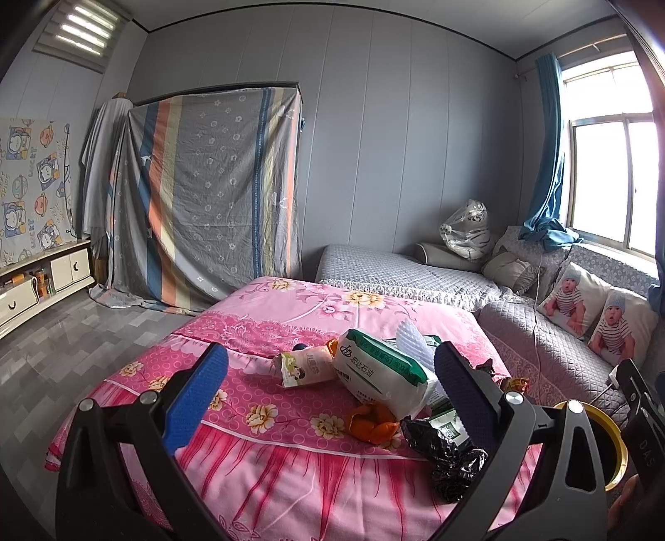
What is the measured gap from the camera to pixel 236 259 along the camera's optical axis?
5.471ft

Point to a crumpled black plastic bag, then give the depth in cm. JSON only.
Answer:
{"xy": [449, 458], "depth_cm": 21.0}

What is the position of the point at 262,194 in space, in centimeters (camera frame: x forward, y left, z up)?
(157.4, 45.4, 48.9)

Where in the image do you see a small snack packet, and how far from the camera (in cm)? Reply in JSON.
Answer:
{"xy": [306, 366], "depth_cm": 38.0}

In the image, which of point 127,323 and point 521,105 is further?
point 521,105

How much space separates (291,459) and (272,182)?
5.164ft

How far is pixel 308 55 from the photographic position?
5.617ft

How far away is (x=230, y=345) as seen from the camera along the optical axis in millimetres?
457

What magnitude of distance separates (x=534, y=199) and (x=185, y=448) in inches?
94.94

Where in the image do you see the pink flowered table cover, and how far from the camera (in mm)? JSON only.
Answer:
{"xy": [258, 416], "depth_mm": 298}

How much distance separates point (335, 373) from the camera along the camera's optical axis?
1.290ft

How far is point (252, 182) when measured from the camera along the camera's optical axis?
60.89 inches

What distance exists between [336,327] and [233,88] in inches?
69.93

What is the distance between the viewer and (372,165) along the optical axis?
2035mm

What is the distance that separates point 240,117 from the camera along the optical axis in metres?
1.418

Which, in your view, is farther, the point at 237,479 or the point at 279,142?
the point at 279,142

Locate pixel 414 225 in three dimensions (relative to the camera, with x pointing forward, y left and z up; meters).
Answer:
(2.186, -0.738, 0.401)

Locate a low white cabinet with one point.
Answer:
(42, 283)

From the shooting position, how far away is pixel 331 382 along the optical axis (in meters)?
0.391

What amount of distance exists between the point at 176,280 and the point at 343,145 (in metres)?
1.722
